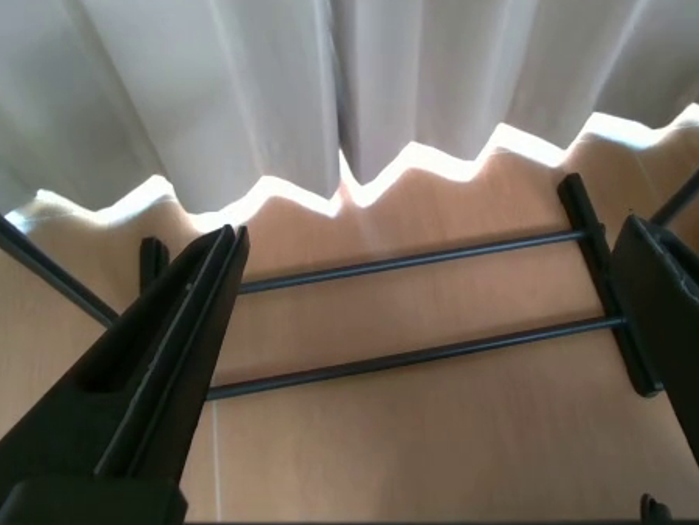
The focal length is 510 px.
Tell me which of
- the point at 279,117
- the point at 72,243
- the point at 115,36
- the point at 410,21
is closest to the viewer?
the point at 115,36

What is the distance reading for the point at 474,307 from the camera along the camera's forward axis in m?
0.827

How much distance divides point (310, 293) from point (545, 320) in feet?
1.269

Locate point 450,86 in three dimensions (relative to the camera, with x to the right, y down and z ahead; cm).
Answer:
(15.6, -27.2, 77.6)

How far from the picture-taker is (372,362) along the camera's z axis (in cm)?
78.5

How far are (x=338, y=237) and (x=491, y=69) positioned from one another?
37.0 centimetres

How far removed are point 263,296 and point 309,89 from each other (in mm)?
342

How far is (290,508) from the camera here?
0.711 meters

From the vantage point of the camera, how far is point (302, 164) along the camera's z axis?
2.763 feet

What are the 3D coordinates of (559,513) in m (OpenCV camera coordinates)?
(0.290, 0.347, 0.684)

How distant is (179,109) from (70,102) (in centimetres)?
14.1

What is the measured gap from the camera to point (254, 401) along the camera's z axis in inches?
30.75

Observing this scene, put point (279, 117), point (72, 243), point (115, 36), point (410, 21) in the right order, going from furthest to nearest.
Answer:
point (72, 243) → point (279, 117) → point (410, 21) → point (115, 36)

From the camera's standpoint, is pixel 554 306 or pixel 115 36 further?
pixel 554 306

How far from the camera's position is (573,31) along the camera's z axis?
71.8 cm

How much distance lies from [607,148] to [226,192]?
725 mm

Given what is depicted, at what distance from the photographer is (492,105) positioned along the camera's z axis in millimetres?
817

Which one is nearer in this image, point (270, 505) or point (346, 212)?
point (270, 505)

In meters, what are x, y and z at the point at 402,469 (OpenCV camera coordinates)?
(0.076, 0.294, 0.724)

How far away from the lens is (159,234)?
0.914 metres

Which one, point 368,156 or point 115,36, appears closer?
point 115,36

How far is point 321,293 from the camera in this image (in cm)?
85.3

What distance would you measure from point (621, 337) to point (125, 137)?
2.682 ft
